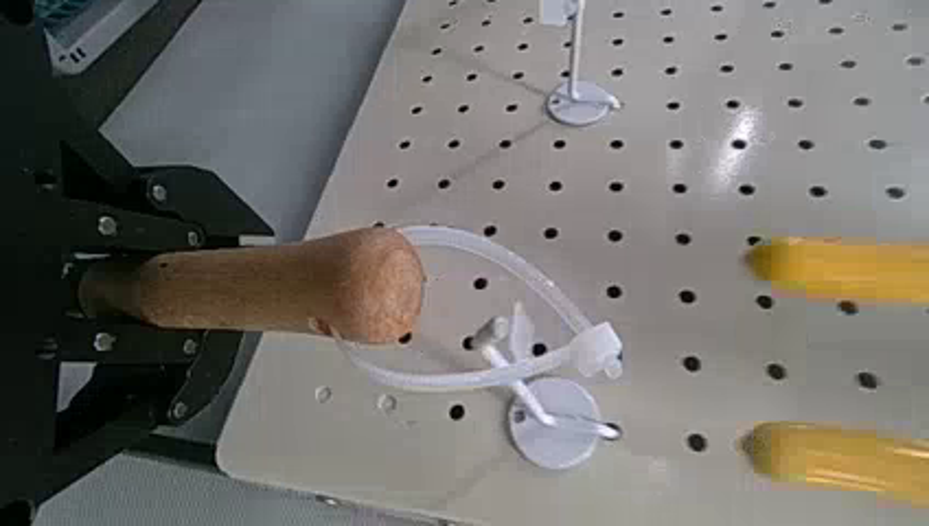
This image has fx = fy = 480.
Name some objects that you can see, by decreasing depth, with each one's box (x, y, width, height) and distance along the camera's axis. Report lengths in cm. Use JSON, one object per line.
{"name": "white metal hook", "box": [541, 0, 79, 127], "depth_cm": 26.0}
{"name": "white pegboard", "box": [219, 0, 710, 526], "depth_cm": 23.6}
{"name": "yellow tool handle", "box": [747, 237, 182, 65], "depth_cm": 9.2}
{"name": "yellow tool handle", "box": [745, 423, 184, 83], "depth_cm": 8.7}

